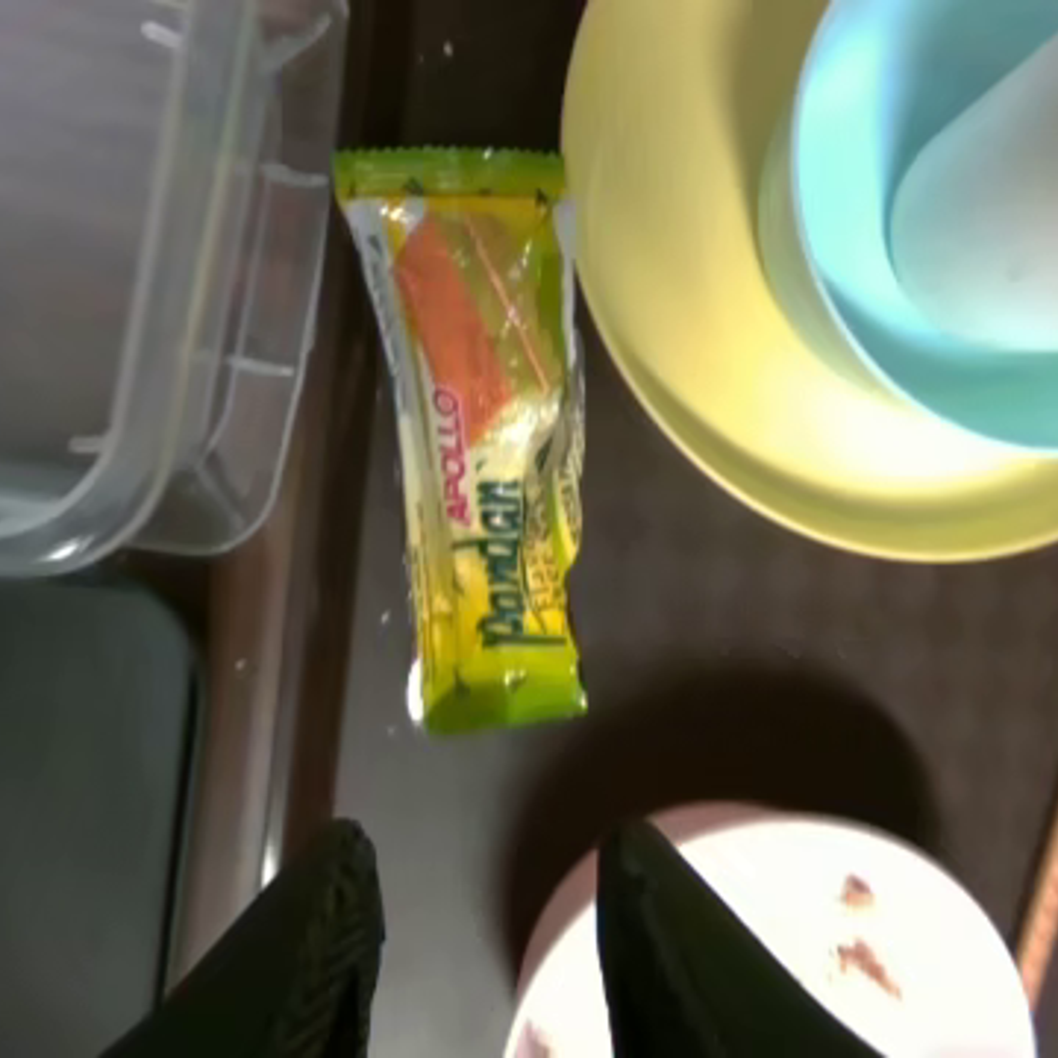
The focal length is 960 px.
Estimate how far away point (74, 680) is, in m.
0.227
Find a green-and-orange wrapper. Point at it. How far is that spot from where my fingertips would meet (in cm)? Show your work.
Where the fingertips would meet: at (467, 868), depth ≈ 9.5 cm
Green-and-orange wrapper: at (459, 218), depth ≈ 21.3 cm
Ahead = object depth − fingertip depth = 21.3 − 9.5 = 11.8 cm
Right of the fingertips ≈ -0.3 cm
Down from the fingertips ≈ -10.3 cm
Distance = √(ahead² + right² + down²) = √(11.8² + (-0.3)² + (-10.3)²) = 15.7 cm
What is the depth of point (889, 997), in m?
0.226
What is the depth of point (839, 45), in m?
0.198
